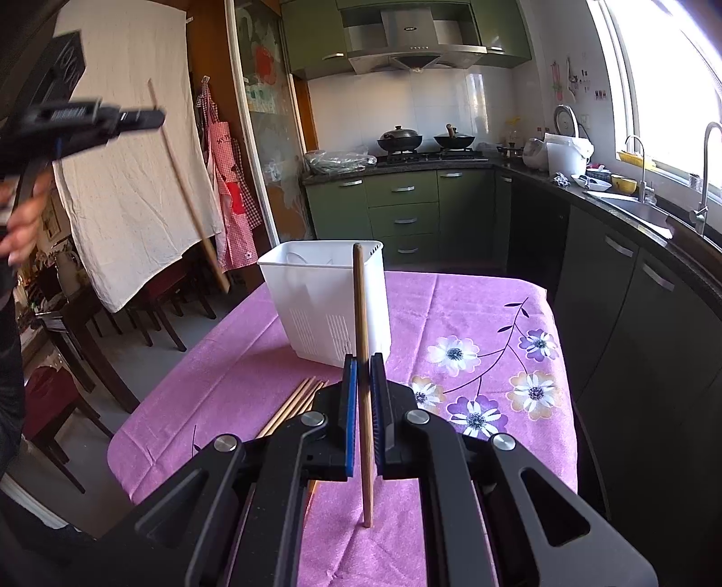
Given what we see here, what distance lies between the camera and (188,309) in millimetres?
2114

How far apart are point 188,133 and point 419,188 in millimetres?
1406

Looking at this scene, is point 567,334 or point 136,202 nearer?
point 136,202

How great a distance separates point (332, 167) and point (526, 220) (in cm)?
125.0

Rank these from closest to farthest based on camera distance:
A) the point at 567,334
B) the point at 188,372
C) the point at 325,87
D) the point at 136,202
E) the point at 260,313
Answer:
the point at 188,372 → the point at 260,313 → the point at 136,202 → the point at 567,334 → the point at 325,87

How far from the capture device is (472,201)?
1.650m

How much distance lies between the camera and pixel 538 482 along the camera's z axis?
49 mm

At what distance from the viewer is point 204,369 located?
0.398 metres

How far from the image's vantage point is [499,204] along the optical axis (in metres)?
1.534

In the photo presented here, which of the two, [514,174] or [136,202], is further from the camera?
[514,174]

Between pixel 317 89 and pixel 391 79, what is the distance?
0.603m

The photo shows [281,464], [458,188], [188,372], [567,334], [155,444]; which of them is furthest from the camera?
[458,188]

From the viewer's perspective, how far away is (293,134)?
1630mm

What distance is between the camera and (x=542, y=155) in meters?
1.046

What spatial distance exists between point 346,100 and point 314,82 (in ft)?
1.074

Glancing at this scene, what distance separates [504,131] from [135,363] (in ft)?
11.362

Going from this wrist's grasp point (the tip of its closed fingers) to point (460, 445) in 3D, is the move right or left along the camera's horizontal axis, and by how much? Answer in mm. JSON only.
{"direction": "right", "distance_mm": 27}

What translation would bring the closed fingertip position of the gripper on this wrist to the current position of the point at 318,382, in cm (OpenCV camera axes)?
(-5.4, 7.3, 22.0)

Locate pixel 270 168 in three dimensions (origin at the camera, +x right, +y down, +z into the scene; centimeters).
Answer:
(-47.7, -70.1, 134.0)

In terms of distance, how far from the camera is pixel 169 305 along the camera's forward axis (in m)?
2.182

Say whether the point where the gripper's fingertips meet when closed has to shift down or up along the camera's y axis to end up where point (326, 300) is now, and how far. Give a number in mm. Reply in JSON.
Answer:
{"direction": "up", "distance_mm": 34}

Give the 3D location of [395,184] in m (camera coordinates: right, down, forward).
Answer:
(0.233, -0.727, 1.670)

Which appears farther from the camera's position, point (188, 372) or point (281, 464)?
point (188, 372)

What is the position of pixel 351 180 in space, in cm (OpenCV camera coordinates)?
(-4.5, -76.3, 169.6)

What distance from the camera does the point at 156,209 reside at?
34.64 inches

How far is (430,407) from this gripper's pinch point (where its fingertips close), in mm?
198

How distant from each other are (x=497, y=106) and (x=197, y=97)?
7.092 feet
